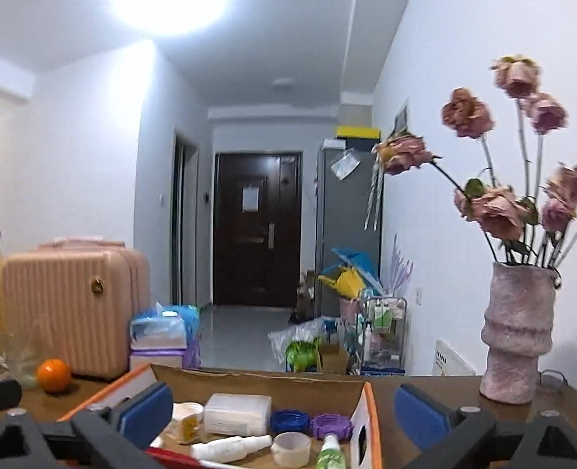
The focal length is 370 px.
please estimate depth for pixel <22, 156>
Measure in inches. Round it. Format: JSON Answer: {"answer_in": 112}
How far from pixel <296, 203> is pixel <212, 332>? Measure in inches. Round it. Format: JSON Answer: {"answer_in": 81}
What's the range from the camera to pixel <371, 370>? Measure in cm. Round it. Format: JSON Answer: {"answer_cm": 196}
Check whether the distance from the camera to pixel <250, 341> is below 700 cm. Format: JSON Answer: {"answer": true}
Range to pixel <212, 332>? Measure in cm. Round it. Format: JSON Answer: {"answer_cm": 376}
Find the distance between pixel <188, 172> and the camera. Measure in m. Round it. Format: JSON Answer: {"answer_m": 4.15}
